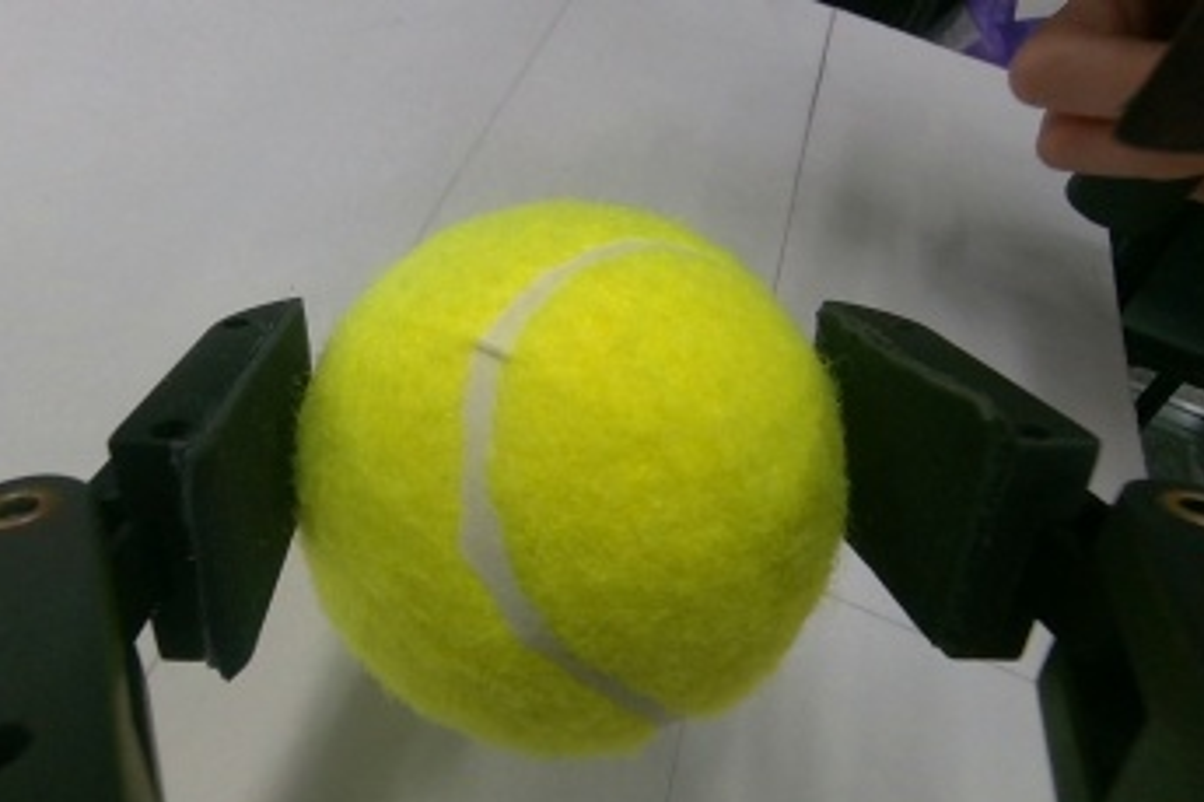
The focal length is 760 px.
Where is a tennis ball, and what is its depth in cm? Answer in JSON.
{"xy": [568, 464], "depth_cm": 7.4}
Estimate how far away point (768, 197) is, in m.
0.233
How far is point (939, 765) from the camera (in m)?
0.148
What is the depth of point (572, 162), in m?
0.224
